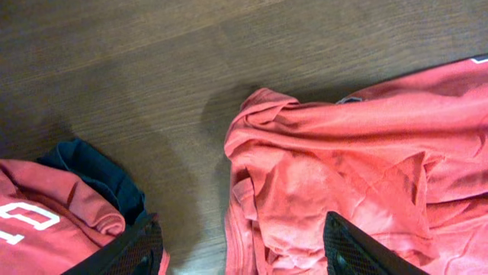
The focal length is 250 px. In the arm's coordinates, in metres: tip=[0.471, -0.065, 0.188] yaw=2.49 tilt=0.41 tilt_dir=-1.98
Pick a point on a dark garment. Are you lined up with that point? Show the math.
Dark garment: at (73, 156)
Going straight down, the gripper lands at: (260, 161)
Error right in the picture ≈ -0.207 m
Error up in the picture ≈ 0.002 m
Picture right, in the arm's axes = (cos(yaw), sin(yaw)) = (cos(2.49), sin(2.49)) = (-0.795, 0.606)
Picture up, in the arm's axes = (-sin(yaw), cos(yaw)) = (-0.606, -0.795)
Move = error right × picture right + error up × picture up = -0.207 × (-0.795, 0.606) + 0.002 × (-0.606, -0.795) = (0.163, -0.127) m
Goal = tip + move = (0.471, -0.065) + (0.163, -0.127) = (0.634, -0.192) m
Length of the move = √(0.163² + (-0.127)²) = 0.207 m
Lined up (within 0.02 m)? 0.207 ≥ 0.02, so no
